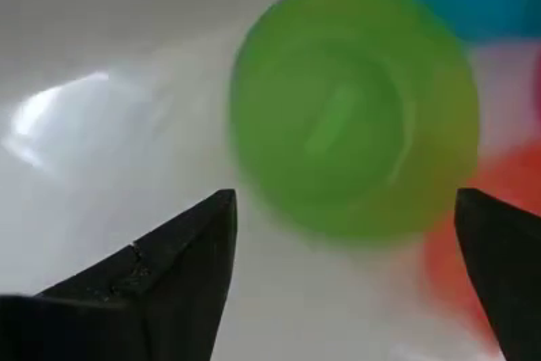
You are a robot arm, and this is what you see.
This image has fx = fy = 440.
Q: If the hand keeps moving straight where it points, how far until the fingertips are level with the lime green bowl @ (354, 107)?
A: Approximately 5.3 inches.
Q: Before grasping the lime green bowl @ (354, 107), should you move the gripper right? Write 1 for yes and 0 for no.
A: 1
